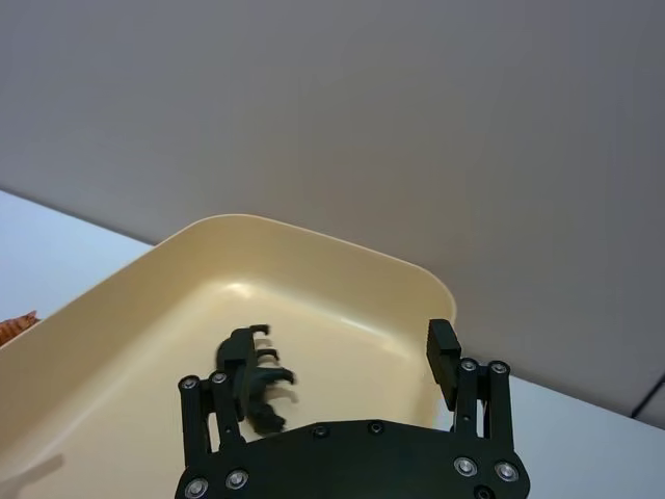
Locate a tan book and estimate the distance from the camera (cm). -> I can't spot any tan book.
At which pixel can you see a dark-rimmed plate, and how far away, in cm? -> I don't see the dark-rimmed plate anywhere in the frame.
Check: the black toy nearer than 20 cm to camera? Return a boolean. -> False
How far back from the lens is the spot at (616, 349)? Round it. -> About 33 cm.
